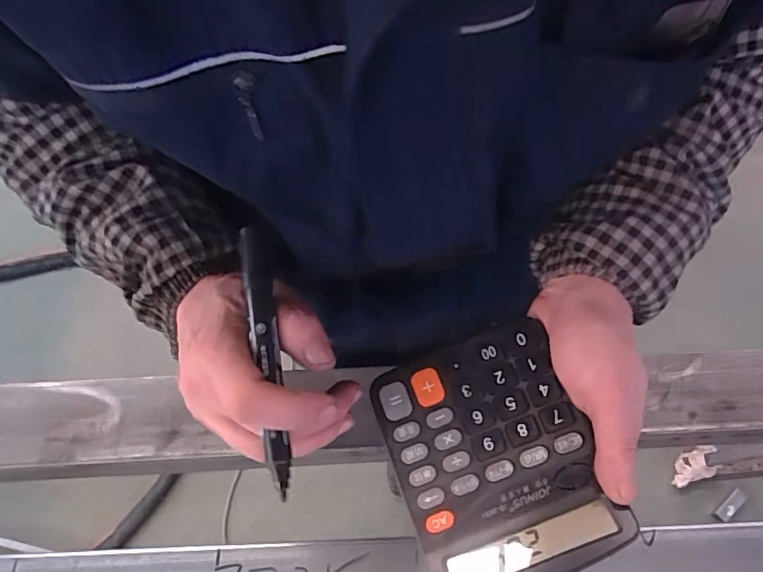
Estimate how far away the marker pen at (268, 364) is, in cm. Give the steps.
Edges: (252, 226), (283, 501)
Actual size parallel to the image plane: about 14.4 cm
Apparent size = sqrt((283 - 252)^2 + (501 - 226)^2) = 277 px
Focal length: about 520 px
Depth = focal length * actual size / apparent size = 520 * 14.4 / 277 = 27.0 cm
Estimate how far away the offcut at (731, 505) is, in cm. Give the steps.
Edges: (744, 491), (718, 519)
Actual size parallel to the image plane: about 9.1 cm
Apparent size = sqrt((744 - 718)^2 + (519 - 491)^2) = 38 px
Depth = focal length * actual size / apparent size = 520 * 9.1 / 38 = 124.5 cm
